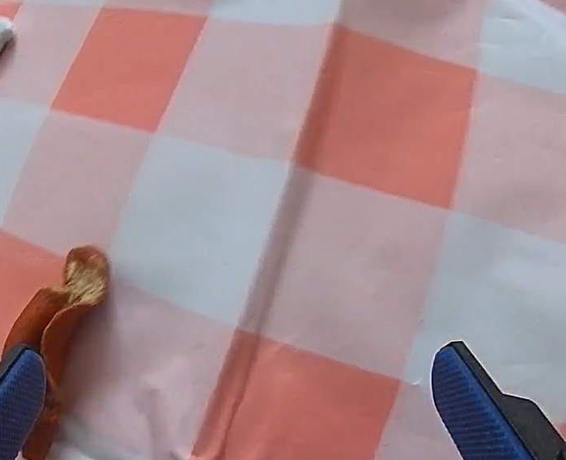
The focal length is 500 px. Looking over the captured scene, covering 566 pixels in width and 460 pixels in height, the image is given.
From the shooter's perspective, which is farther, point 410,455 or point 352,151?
point 352,151

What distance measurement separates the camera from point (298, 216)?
0.164 metres

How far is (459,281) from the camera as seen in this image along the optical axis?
0.151 m

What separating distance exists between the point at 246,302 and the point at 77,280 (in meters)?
0.062

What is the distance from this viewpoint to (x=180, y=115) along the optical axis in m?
0.182

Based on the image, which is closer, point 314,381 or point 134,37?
point 314,381

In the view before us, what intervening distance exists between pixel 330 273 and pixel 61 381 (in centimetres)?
10.5

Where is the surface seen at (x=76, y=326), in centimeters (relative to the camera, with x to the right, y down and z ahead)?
(-7.3, 3.5, 16.6)

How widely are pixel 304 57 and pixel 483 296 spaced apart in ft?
0.340

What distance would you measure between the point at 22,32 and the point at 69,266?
0.129 metres

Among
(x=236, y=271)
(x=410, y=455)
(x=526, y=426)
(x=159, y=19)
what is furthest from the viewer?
(x=159, y=19)

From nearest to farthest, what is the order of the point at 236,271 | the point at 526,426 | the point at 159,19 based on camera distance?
the point at 526,426 < the point at 236,271 < the point at 159,19

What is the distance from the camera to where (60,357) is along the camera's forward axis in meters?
0.163

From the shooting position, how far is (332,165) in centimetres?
16.6

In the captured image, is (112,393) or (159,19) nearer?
(112,393)

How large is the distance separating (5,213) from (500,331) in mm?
193

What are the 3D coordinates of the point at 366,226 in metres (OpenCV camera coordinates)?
(0.027, -0.001, 0.160)

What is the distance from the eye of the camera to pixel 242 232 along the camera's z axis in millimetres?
166

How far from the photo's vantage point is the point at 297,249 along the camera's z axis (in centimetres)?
16.2

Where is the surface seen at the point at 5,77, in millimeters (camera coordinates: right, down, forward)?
(-132, -73, 205)

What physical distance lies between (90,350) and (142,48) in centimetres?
12.2

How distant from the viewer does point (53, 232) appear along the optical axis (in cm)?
18.0

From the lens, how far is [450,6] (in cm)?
17.4
